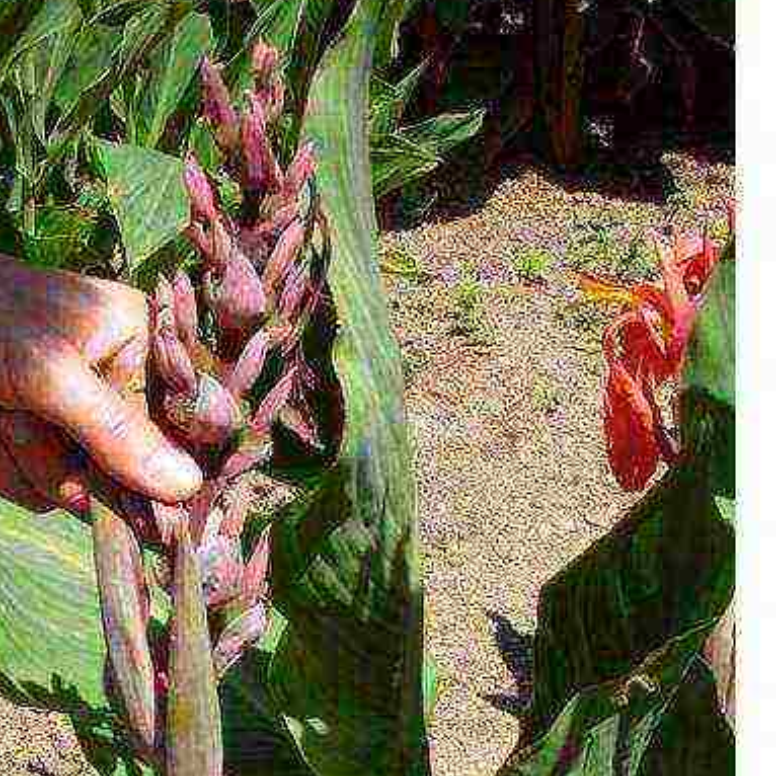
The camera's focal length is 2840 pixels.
**Question:** Tell me if the canna flower stalk @ (213,572) is farther away than the broad green leaf @ (357,511). (Y/N)
**Answer:** N

**Question:** distance from camera to the flower bud cluster @ (238,335)? Round it. Tell me briefly.
**Answer:** The flower bud cluster @ (238,335) sits about 111 centimeters away.

**Question:** Is the surface at (357,252) or is the surface at (185,458) the farther one from the camera? Tell me briefly.
**Answer:** That would be the surface at (357,252).

**Question:** Say the depth of the surface at (159,523). Round it. Tell me briefly.
**Answer:** Around 114 centimeters.

**Question:** What is the distance between the flower bud cluster @ (238,335) and the broad green leaf @ (357,511), measured point to point? Round it. Tell me briefly.
**Answer:** I'd say 28 centimeters.

**Question:** What's the range from the camera to the surface at (339,511)? Round it. Tell me briefly.
**Answer:** Approximately 138 centimeters.

